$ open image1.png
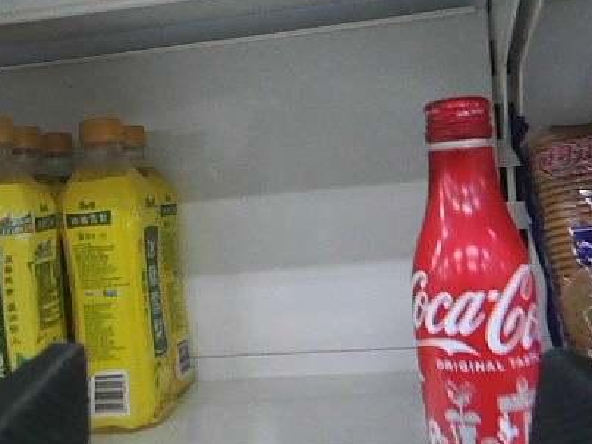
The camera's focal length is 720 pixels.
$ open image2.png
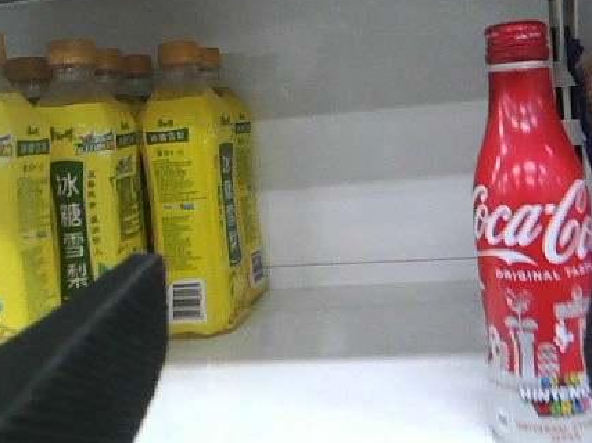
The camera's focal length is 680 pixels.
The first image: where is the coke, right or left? right
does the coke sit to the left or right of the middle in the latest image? right
